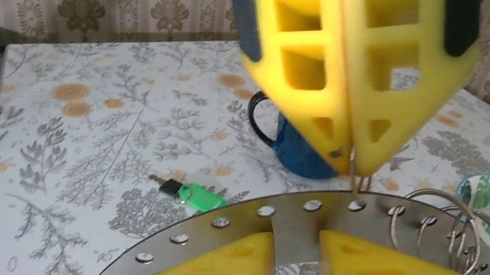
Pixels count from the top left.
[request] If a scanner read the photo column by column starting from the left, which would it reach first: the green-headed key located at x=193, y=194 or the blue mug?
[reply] The green-headed key.
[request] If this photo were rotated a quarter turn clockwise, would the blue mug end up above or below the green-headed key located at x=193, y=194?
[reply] Below.
